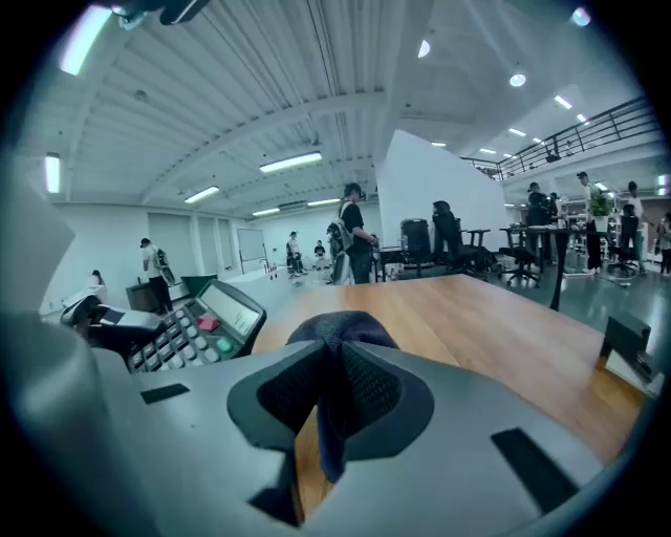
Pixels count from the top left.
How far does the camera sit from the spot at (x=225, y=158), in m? 2.33 metres
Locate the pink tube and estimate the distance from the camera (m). can't see any pink tube
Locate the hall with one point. (x=351, y=236)
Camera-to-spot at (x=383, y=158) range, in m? 2.83 metres
